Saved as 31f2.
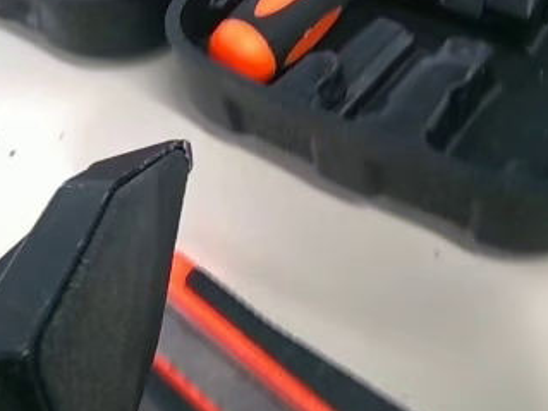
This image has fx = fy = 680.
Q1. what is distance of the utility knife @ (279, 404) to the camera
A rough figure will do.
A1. 13 centimeters

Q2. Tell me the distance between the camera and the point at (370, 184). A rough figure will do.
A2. 18 centimeters

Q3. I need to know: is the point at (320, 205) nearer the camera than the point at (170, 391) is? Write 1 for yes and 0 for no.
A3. 0

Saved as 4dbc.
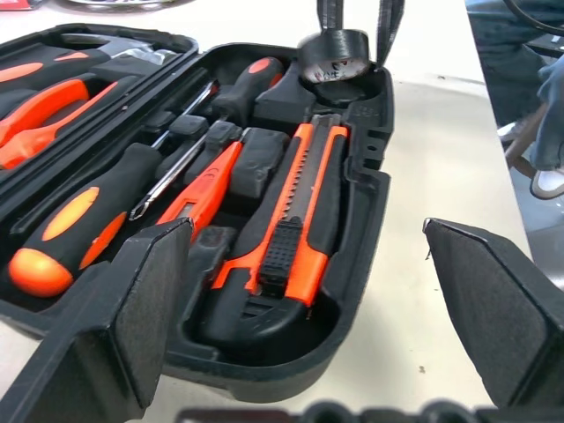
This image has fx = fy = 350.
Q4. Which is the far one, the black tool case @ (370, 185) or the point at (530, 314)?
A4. The black tool case @ (370, 185)

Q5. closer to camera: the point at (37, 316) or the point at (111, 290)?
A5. The point at (111, 290)

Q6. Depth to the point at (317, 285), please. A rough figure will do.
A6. 13 centimeters

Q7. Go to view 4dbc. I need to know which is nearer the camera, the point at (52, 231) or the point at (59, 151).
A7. The point at (52, 231)

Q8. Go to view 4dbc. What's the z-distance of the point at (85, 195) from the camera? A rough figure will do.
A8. 15 centimeters

